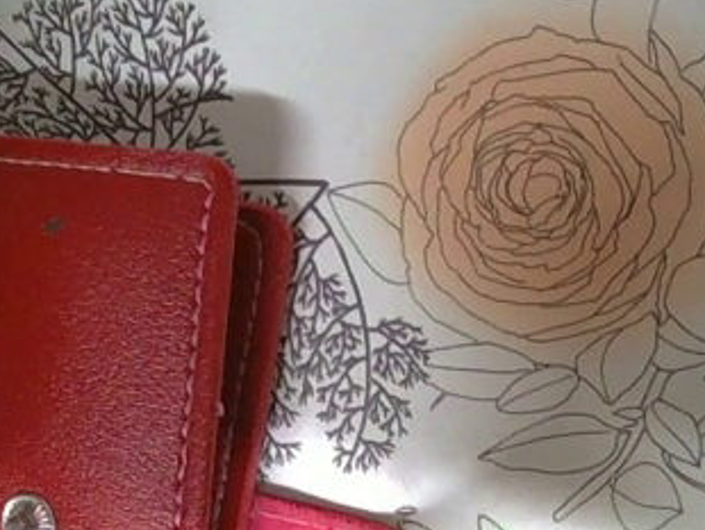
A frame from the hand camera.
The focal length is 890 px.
What's the distance from my viewpoint to pixel (351, 451)? Roughly is fine. The depth is 12 centimeters.
Give me the depth of pixel (619, 176). Roughly is fine. The camera is 11 centimeters from pixel (619, 176).
Tell me if pixel (421, 174) is nearer to the camera than 30 centimeters. (Y/N) Y
How far apart are pixel (280, 274) and pixel (421, 174) in real space, point to point? Roughly is fine. Just about 2 centimeters.
Give the depth of pixel (96, 458) relative to the camera. Roughly is fine. Depth: 12 centimeters.
Guess how far pixel (280, 274) is from the lens. Roughly is fine. About 12 centimeters.
From this vantage point, how far off is pixel (310, 214)? Roughly is fine. Roughly 12 centimeters from the viewpoint.
